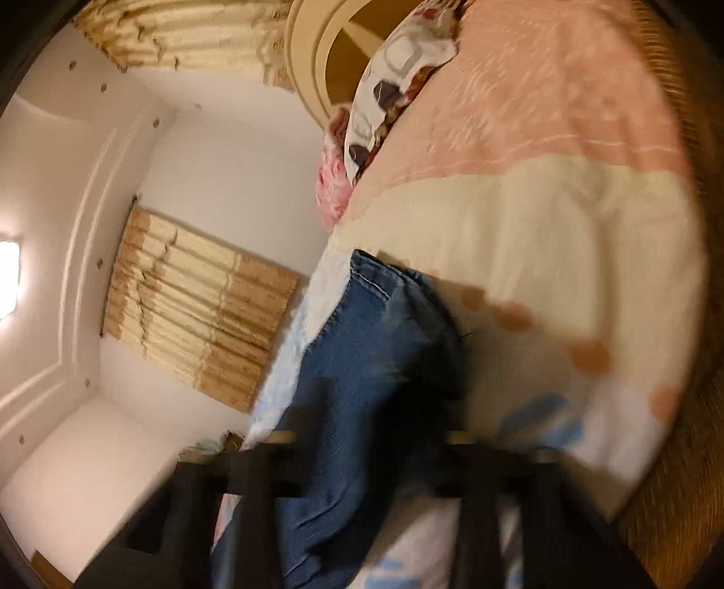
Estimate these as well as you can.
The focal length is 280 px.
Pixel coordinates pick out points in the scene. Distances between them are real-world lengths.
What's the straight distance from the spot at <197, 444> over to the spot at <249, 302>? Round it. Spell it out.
one hundred eighty-two centimetres

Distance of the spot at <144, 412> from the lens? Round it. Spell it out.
two hundred thirty-five centimetres

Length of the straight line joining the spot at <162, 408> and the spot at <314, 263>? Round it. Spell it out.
two hundred thirty-seven centimetres

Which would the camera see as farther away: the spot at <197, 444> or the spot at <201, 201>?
the spot at <197, 444>

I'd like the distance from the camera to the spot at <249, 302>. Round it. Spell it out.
two hundred twenty-nine centimetres

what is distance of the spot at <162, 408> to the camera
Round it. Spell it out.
two hundred thirty-seven centimetres

